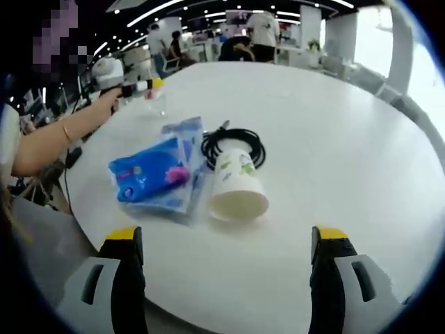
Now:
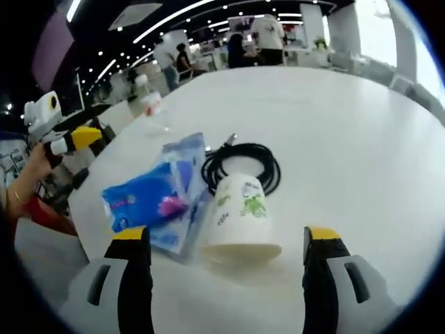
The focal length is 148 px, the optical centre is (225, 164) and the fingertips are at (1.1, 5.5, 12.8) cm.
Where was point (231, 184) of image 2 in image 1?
[230, 154]
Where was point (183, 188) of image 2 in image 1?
[186, 161]
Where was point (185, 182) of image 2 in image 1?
[186, 156]
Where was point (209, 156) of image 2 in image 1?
[206, 138]
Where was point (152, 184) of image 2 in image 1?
[158, 157]
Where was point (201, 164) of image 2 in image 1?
[199, 143]
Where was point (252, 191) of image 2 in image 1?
[246, 160]
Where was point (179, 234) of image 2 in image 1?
[183, 197]
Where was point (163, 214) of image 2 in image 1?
[170, 181]
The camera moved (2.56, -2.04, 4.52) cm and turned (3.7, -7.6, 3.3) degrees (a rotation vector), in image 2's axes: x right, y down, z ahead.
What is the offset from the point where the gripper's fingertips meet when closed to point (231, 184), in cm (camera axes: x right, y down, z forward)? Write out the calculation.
In image 1: (230, 154)
Lens distortion: small
With the camera's turn undone = (230, 154) rotated by (-3.7, 7.6, -3.3) degrees = (250, 163)
Shift in y = 163 - 184 = -21 px
Pixels from centre = 163 - 164 = -1 px
Depth = (focal length * move down - pixels from centre * move ahead) / shift = (148 * (-2.04) - (-1) * 4.52) / (-21) = (-301.92 - (-4.52)) / (-21) = -297.4 / (-21) = 14.2 cm
Right of the camera = (x - centre x) * depth / focal length = (231 - 225) * 14.2 / 148 = 0.6 cm
Down from the camera = (y - centre y) * depth / focal length = (184 - 164) * 14.2 / 148 = 1.9 cm
From the fingertips = (right, down, depth) - fingertips = (0.6, 1.9, 14.2) - (1.1, 5.5, 12.8) = (-0.5, -3.6, 1.4) cm
Between the fingers? no
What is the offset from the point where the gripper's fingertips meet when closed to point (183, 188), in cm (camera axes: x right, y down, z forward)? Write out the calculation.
In image 1: (186, 161)
Lens distortion: small
With the camera's turn undone = (186, 161) rotated by (-3.7, 7.6, -3.3) degrees = (207, 172)
Shift in x = 207 - 183 = 24 px
Pixels from centre = 207 - 225 = -18 px
Depth = (focal length * move right - pixels from centre * move ahead) / shift = (148 * 2.56 - (-18) * 4.52) / 24 = (378.88 - (-81.36)) / 24 = 460.24 / 24 = 19.2 cm
Right of the camera ≈ -5.7 cm
Down from the camera ≈ 3.3 cm
From the fingertips = (right, down, depth) - fingertips = (-5.7, 3.3, 19.2) - (1.1, 5.5, 12.8) = (-6.8, -2.2, 6.4) cm
Between the fingers? no
